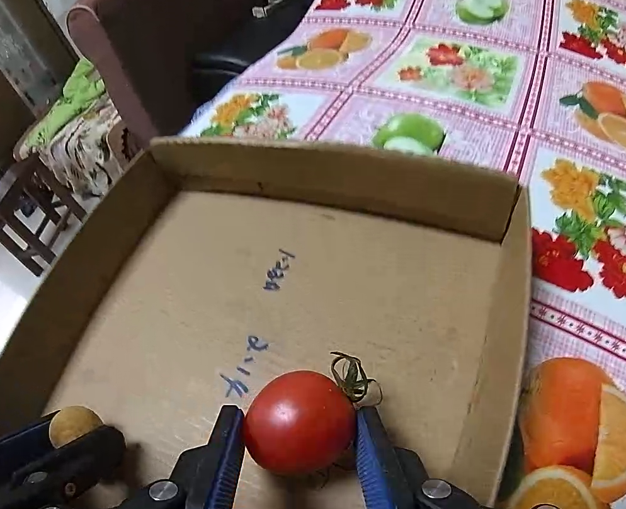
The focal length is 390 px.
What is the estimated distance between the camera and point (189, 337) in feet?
0.538

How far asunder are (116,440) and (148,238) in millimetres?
122

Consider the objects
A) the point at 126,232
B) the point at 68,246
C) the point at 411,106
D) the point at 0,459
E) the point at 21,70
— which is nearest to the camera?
the point at 0,459

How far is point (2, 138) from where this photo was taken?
2.092 meters

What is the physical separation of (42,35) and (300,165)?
3278 mm

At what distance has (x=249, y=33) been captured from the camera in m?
1.155

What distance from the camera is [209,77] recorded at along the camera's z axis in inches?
44.80

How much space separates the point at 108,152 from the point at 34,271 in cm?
75.8

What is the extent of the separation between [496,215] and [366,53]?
0.214 m

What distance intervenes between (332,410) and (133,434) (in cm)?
9.4

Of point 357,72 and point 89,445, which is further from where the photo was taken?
point 357,72

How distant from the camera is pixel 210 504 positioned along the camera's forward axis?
0.068m

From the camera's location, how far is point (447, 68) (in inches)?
10.37

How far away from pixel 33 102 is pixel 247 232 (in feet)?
10.480

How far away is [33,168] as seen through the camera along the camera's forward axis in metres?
1.384

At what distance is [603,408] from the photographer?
0.110 metres

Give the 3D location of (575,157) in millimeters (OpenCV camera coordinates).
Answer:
(154, -64, 187)

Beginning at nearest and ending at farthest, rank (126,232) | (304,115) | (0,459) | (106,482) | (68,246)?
(0,459)
(106,482)
(68,246)
(126,232)
(304,115)

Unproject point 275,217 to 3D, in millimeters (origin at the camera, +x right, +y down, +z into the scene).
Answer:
(-19, -19, 199)

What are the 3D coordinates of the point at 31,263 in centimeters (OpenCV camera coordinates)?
(-136.8, -1.5, 153.5)

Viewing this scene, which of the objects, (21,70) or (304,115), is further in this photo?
(21,70)

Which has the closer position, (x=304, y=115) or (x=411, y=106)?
(x=411, y=106)

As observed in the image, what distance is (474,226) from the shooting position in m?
0.163
